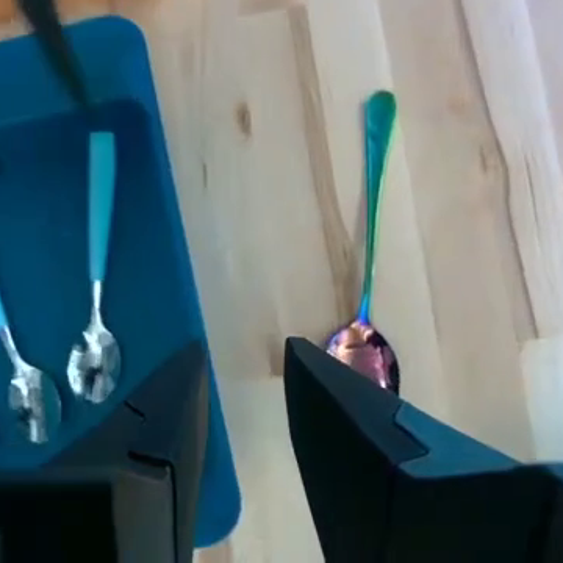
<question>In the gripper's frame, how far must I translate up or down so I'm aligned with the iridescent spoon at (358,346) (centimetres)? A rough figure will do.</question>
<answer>Down 8 centimeters.</answer>
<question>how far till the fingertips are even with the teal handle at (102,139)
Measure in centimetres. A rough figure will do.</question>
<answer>22 centimeters.</answer>
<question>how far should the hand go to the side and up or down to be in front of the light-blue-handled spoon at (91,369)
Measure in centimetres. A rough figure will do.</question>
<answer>Left 8 centimeters and down 9 centimeters.</answer>
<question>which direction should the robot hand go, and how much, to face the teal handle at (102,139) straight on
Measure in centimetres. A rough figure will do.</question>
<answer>Left 7 centimeters and up 3 centimeters.</answer>
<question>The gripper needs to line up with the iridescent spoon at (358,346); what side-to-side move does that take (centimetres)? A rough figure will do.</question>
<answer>Right 7 centimeters.</answer>
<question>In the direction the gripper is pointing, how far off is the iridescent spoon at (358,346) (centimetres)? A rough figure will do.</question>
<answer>15 centimeters.</answer>
